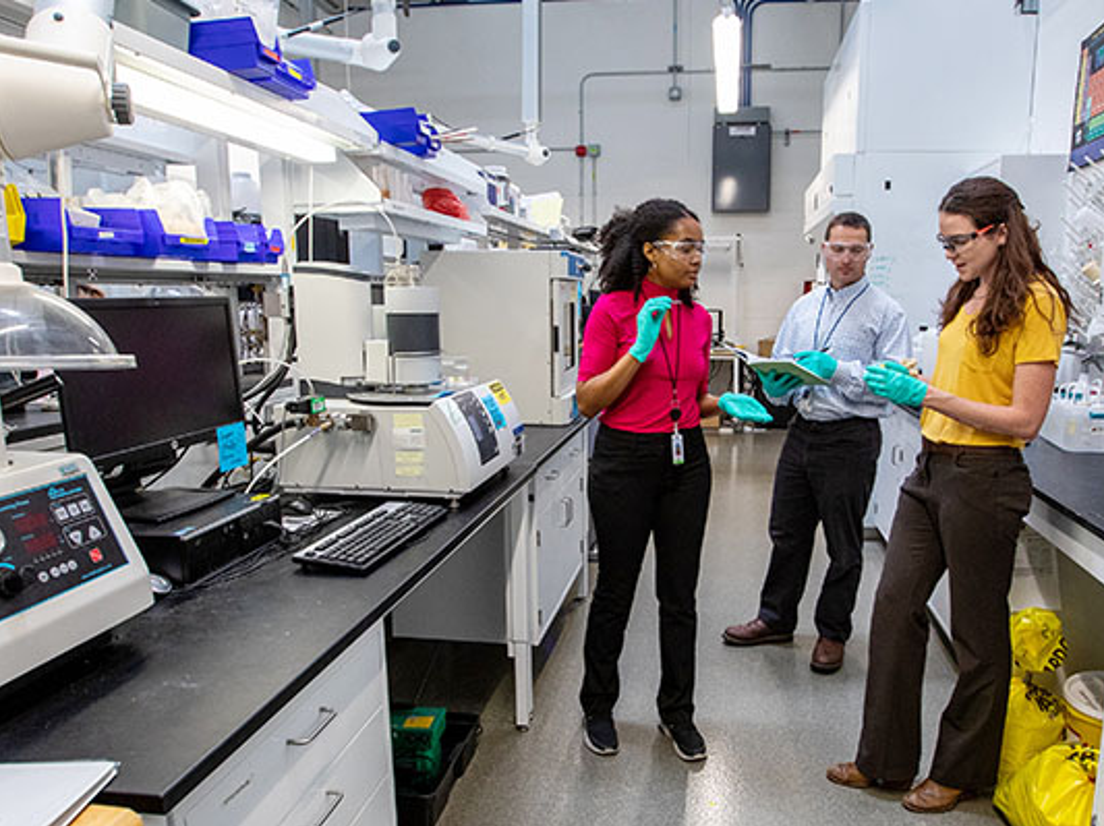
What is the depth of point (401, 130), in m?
2.248
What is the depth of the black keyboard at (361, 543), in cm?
157.3
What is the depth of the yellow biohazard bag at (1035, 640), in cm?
220.7
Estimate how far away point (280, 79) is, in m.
1.645
